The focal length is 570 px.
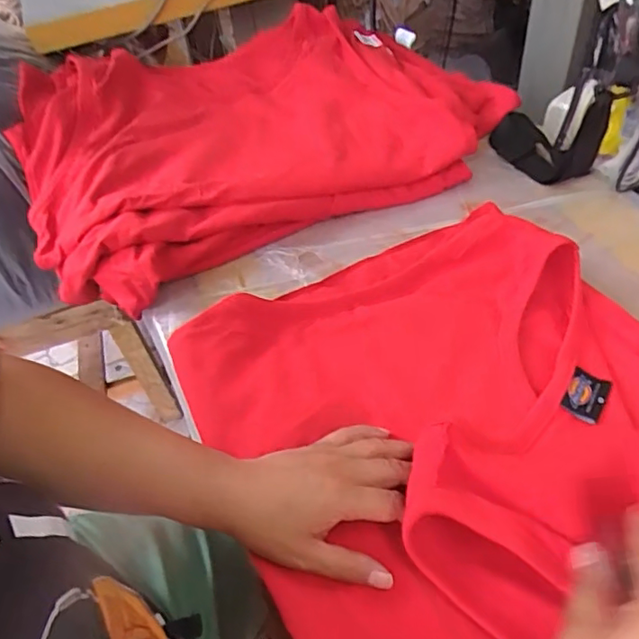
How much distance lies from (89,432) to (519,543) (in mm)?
278

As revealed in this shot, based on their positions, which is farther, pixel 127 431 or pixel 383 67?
pixel 383 67

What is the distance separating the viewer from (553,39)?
3.545ft

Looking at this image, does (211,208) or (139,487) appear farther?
(211,208)

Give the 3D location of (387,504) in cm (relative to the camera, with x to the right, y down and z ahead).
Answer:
(4.4, 11.9, 36.7)

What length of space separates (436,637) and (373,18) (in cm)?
114.7

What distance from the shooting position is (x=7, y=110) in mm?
664

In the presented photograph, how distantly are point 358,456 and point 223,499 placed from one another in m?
0.095

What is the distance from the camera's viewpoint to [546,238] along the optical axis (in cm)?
49.0

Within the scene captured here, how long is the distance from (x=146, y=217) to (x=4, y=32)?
41.7 cm

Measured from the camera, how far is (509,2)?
159.6 cm

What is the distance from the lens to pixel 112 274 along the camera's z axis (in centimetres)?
53.4

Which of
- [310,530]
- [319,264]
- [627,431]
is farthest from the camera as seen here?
[319,264]

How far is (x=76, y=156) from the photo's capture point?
62.8 centimetres

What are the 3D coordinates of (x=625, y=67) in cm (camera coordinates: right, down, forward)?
(27.5, -22.6, 50.2)

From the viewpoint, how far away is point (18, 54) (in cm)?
71.8

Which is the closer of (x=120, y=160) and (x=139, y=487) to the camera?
(x=139, y=487)

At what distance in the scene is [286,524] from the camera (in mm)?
357

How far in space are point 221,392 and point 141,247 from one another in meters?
0.174

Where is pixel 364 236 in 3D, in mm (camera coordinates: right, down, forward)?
(46, -86, 582)

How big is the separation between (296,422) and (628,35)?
451 mm

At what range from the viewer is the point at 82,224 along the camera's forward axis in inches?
22.50

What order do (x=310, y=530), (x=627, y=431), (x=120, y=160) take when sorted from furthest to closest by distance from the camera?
(x=120, y=160) > (x=627, y=431) > (x=310, y=530)
